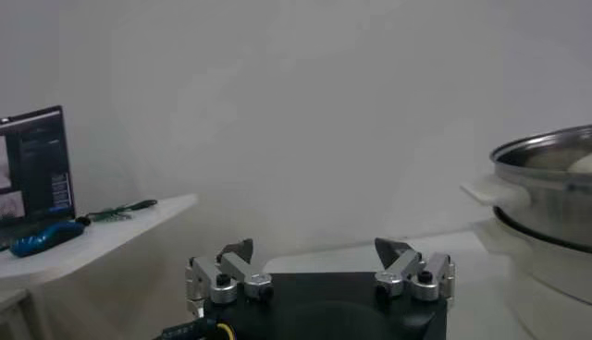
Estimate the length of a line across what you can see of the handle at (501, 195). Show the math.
Real span ≈ 7.2 cm
Opposite edges: (470, 182), (527, 206)
Span in the image = √((527 − 470)² + (206 − 182)²) = 62 px
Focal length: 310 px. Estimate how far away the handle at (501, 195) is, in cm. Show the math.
Distance from the camera = focal length × real span / span in the image = 310 × 7.2 / 62 = 36.0 cm
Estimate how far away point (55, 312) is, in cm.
94.7
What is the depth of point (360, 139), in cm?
68.5
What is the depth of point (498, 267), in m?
0.52
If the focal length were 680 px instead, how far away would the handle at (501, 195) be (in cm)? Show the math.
Distance from the camera = focal length × real span / span in the image = 680 × 7.2 / 62 = 79.0 cm
